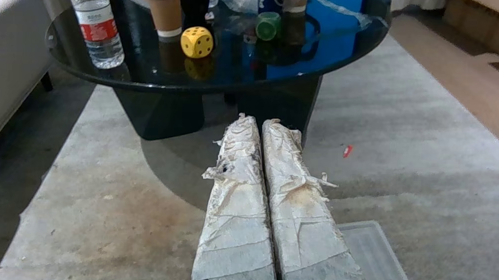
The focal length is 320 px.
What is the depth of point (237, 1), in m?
0.86
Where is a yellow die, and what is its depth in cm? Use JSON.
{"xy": [197, 44], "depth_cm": 65.2}
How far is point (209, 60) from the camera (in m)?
0.67
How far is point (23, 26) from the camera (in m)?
1.16
